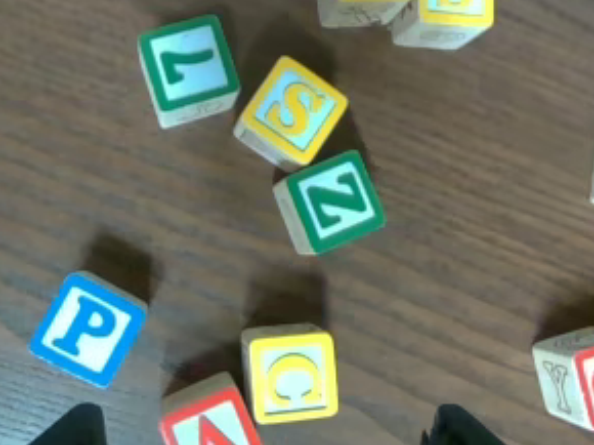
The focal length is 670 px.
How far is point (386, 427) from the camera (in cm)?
26.8
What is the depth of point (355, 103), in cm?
27.5
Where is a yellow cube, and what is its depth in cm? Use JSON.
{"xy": [289, 363], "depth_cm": 23.4}
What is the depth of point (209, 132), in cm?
26.5
